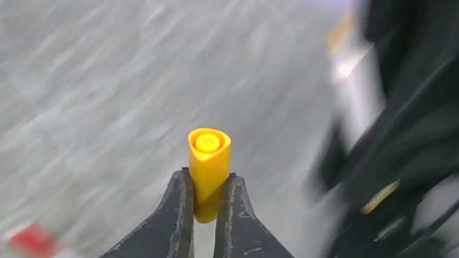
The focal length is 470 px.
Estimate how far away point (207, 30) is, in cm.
61.4
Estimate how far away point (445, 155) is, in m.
0.240
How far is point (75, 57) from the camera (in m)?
0.525
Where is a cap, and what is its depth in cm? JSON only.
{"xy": [208, 163], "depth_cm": 12.8}
